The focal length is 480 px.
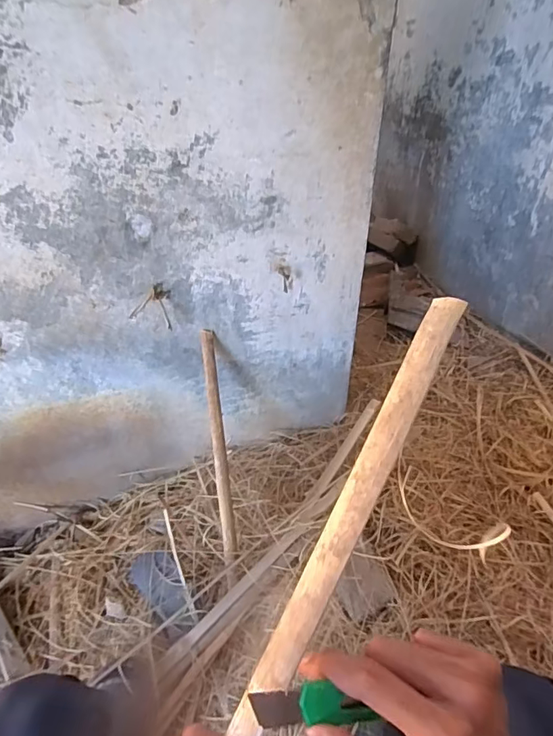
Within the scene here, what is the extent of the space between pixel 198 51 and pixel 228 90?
2.48 inches

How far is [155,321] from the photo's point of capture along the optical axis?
895 millimetres

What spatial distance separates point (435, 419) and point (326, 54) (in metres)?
0.910

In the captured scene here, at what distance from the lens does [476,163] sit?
5.049 ft

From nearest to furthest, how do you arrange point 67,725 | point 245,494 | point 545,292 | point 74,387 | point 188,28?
point 67,725 → point 188,28 → point 74,387 → point 245,494 → point 545,292

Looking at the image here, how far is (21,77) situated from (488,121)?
1.350 metres

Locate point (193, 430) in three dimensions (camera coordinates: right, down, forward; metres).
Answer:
(-0.195, 0.147, 1.120)

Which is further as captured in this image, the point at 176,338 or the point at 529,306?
the point at 529,306

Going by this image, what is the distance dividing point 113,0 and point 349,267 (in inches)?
22.73

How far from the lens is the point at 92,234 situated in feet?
2.484

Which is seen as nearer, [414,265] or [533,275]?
[533,275]

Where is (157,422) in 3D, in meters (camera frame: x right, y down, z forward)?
(-0.267, 0.122, 1.065)

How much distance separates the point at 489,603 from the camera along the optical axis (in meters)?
0.884

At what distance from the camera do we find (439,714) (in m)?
0.248

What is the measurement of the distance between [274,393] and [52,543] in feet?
1.983

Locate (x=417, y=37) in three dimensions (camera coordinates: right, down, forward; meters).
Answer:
(0.497, -1.166, 1.678)

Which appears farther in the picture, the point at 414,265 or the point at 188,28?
the point at 414,265

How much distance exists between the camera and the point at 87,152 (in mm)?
683

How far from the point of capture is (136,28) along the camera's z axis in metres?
0.613

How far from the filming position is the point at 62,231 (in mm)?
739

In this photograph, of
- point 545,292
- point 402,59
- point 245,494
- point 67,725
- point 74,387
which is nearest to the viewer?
point 67,725

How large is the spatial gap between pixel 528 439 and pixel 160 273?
91.4 centimetres

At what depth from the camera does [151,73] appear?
2.129ft
